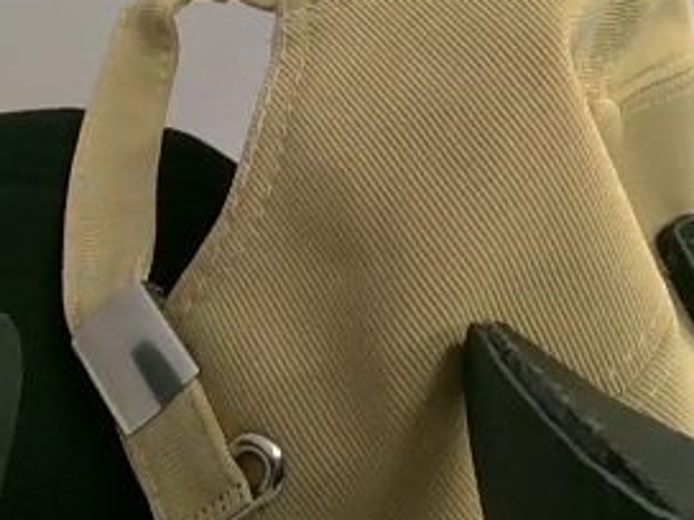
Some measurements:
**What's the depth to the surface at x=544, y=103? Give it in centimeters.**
The camera is 15.4 centimeters from the surface at x=544, y=103.

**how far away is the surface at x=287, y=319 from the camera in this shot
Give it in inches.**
Looks like 6.2 inches.

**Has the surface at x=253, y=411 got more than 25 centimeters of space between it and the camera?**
Nope.

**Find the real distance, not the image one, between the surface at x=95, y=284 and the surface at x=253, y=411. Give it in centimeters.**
Looks like 3.5 centimeters.

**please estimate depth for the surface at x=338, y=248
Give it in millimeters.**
Estimated at 155 millimeters.

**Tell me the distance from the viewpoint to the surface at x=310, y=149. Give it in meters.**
Roughly 0.159 meters from the viewpoint.

